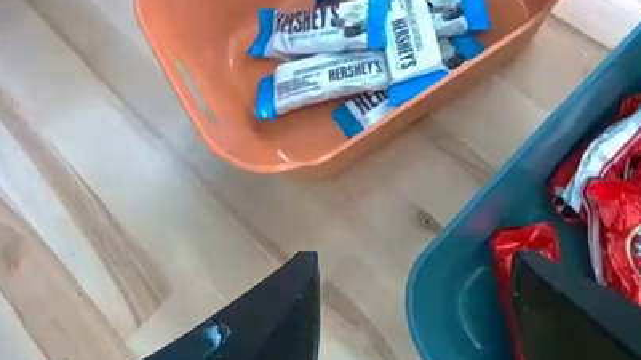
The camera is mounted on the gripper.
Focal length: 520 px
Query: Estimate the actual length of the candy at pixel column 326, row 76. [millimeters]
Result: 81 mm
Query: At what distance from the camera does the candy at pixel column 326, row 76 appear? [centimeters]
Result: 29.6 cm
